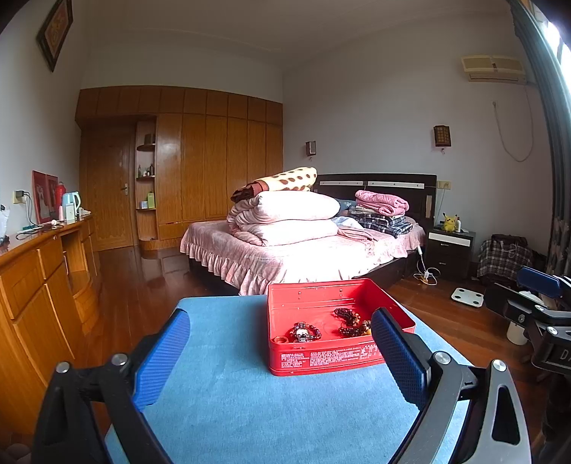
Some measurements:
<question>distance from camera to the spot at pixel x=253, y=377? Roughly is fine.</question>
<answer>31 cm, roughly.</answer>
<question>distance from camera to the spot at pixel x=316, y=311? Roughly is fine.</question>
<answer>52 cm, roughly.</answer>
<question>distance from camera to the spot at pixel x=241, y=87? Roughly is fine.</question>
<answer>351 cm, roughly.</answer>
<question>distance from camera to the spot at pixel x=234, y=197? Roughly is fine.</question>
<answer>158 cm, roughly.</answer>
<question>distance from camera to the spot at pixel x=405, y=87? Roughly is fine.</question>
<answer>224 cm, roughly.</answer>
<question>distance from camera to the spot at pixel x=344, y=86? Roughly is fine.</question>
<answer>295 cm, roughly.</answer>
